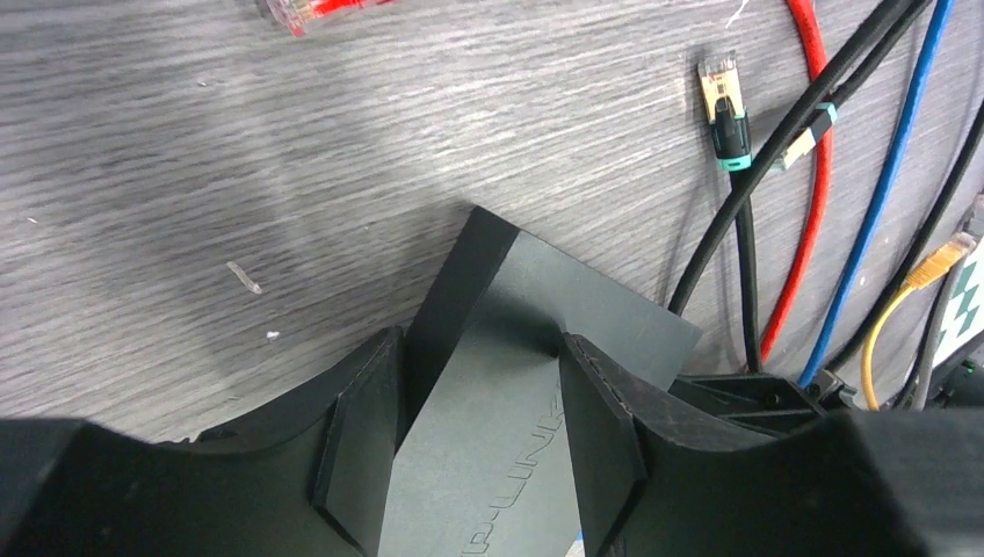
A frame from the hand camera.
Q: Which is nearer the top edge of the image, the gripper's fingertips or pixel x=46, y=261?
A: Pixel x=46, y=261
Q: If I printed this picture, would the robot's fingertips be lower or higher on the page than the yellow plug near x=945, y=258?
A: Lower
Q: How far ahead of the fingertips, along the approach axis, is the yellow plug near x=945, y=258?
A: 16.9 cm
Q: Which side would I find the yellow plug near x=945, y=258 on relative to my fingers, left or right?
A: Right
